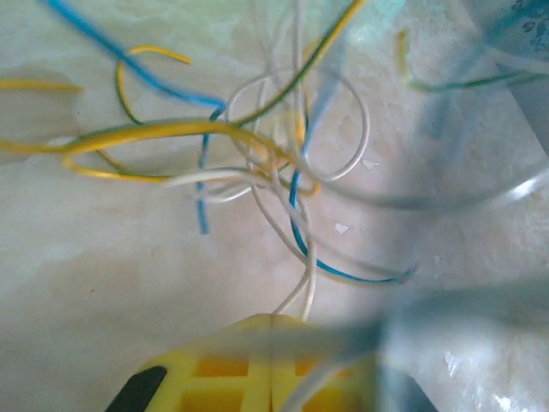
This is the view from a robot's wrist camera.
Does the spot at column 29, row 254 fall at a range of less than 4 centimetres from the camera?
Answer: No.
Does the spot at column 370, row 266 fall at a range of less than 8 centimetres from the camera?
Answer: No.
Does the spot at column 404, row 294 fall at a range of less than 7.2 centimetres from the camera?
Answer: No.
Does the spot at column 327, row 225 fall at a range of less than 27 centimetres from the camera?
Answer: Yes.
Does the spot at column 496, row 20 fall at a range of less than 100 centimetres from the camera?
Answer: Yes.
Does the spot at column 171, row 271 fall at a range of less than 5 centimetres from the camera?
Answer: No.
